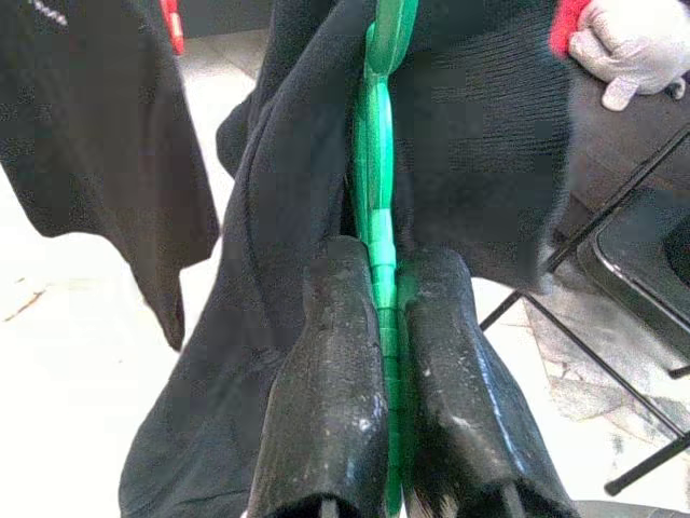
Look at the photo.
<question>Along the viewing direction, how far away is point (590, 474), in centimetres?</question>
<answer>Somewhere near 89.0 cm.</answer>
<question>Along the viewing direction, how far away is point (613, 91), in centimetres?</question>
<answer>Somewhere near 103.0 cm.</answer>
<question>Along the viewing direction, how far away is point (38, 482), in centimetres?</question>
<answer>Somewhere near 66.4 cm.</answer>
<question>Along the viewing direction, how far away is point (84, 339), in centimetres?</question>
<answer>Somewhere near 80.3 cm.</answer>
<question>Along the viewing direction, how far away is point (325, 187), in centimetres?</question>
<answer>Somewhere near 11.9 cm.</answer>
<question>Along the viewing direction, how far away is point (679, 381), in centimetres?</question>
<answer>Somewhere near 107.3 cm.</answer>
